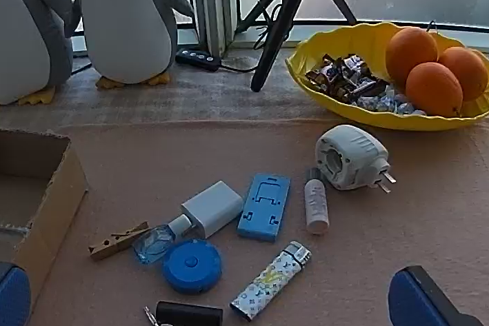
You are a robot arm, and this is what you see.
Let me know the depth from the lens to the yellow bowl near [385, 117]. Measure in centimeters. Approx. 41.1 centimeters.
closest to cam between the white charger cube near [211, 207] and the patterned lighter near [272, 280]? The patterned lighter.
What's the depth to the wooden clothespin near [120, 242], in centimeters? Approx. 37.0 centimeters.
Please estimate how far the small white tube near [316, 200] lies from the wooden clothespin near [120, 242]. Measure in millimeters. Approx. 181 millimeters.
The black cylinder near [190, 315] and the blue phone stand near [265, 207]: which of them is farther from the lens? The blue phone stand.
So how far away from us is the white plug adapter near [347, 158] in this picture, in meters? Approx. 0.374 meters.
